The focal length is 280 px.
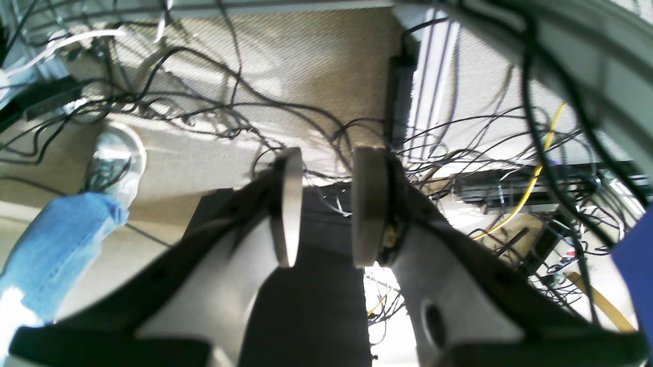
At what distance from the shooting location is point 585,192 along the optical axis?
0.773 metres

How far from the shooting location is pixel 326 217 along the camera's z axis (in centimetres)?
69.0

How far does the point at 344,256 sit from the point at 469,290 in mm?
574

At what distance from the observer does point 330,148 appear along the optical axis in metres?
0.701

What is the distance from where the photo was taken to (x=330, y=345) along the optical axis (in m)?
0.484

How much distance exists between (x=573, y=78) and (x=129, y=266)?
1.273 metres

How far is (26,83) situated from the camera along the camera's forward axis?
498mm

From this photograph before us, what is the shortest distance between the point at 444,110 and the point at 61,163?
0.991 meters

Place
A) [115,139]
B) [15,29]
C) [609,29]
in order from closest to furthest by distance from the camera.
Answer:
[609,29] → [15,29] → [115,139]

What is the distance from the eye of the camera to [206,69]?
57.5 centimetres

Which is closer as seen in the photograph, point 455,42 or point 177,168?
point 455,42

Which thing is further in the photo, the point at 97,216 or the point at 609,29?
the point at 97,216

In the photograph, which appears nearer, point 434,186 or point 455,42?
point 455,42

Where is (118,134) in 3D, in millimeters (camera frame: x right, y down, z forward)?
(-498, -121, 642)

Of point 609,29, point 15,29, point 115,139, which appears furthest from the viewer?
point 115,139

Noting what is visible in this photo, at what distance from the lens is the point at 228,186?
2.555 ft

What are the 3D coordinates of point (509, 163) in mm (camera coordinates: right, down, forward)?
(475, -62, 740)

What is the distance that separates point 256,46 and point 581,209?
0.969 meters

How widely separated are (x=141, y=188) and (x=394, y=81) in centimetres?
73.4

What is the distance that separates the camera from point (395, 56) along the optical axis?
0.549m

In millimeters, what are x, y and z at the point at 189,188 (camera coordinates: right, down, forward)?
(-404, 6, 782)

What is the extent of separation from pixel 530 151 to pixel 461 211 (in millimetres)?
242

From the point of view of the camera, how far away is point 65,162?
72.6cm
